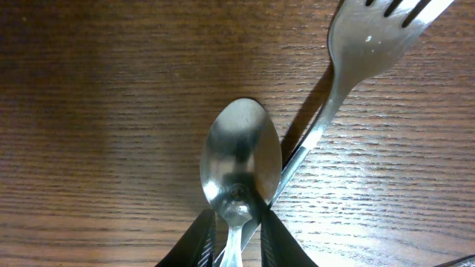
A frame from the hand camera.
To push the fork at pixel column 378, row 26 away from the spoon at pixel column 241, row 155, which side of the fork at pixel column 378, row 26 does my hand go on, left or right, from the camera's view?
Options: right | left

left

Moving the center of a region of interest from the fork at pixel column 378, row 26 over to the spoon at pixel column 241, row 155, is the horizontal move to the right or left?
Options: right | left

left

